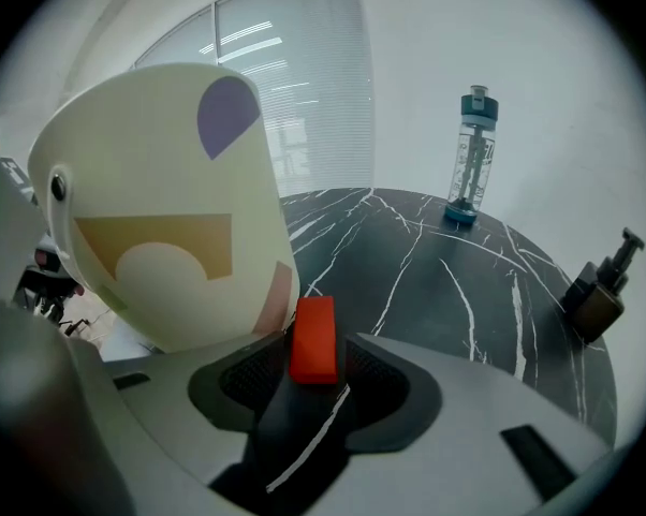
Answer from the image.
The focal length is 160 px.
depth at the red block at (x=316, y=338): 118 millimeters
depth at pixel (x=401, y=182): 1052 millimeters
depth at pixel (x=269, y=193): 101 millimeters
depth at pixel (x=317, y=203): 397 millimeters
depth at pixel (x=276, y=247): 113 millimeters
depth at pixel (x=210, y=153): 52 millimeters
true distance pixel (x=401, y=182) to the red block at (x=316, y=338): 1258 millimeters
